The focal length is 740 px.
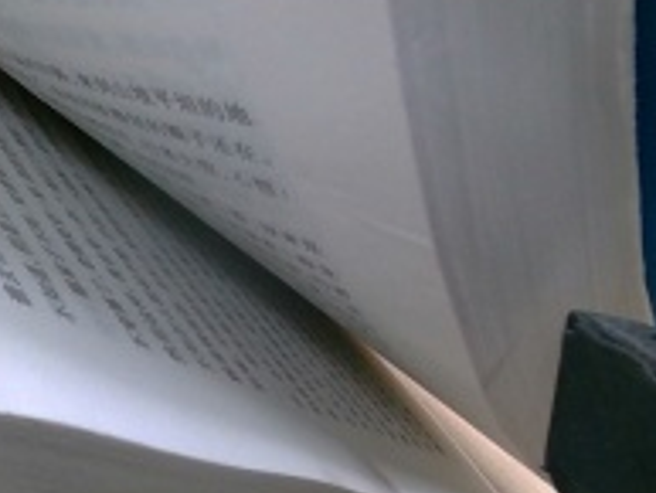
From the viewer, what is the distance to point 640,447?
8.5cm

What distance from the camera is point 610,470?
0.295ft

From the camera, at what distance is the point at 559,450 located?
98 millimetres

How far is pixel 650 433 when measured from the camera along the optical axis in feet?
0.276
